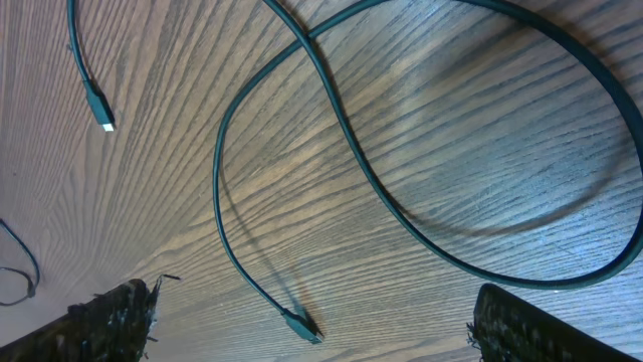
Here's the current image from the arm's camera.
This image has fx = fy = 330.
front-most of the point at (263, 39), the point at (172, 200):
the point at (263, 39)
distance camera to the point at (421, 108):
153 mm
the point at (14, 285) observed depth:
713 mm
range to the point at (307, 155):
195 mm
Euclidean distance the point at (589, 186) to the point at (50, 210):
542 mm
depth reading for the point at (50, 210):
418 mm
